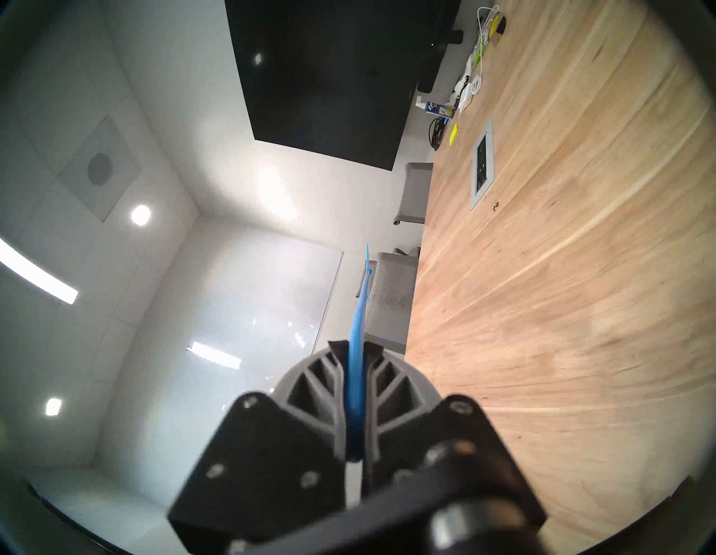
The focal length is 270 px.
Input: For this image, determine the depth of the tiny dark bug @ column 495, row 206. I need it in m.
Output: roughly 0.54m
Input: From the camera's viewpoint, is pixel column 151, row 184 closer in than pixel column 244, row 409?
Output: no
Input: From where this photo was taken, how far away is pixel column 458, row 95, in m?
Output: roughly 1.14m
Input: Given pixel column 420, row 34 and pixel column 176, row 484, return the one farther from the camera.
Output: pixel column 176, row 484
